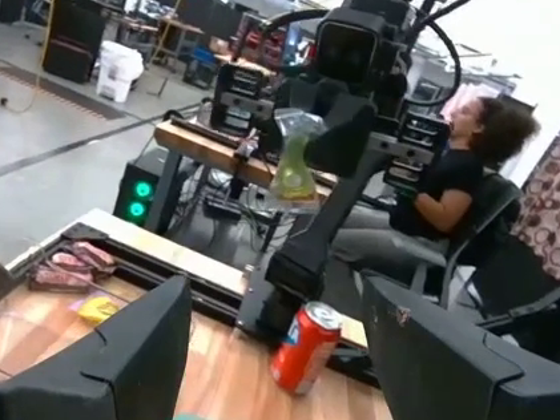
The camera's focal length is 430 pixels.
Input: Is the camera more than 0.16 metres away from the surface at (158, 418)? (yes/no)
Output: No
Input: What's the spatial distance between the surface at (206, 239) and the surface at (158, 418), in metres? Leave out the unit.
Output: 2.58
Input: distance camera the surface at (104, 140)
In metres, please. Leave out the unit.
Output: 3.86
Input: Say how much deeper the surface at (96, 117) sits than the surface at (206, 239). In metres, please. Leave out the unit.
Output: 1.76
Input: How far apart, point to point, are the surface at (104, 140) and the surface at (96, 117), in metres? Leave out the unit.
Output: 0.68
Input: What distance separates the surface at (69, 134) from the camera, in metres? Leave out the unit.
Output: 3.63
Input: What distance separates the surface at (523, 278) from the camera, in metres? Leave out the unit.
Output: 3.15
Input: What is the distance between the camera and the surface at (435, 211), in metres? Leave out the unit.
Output: 1.99
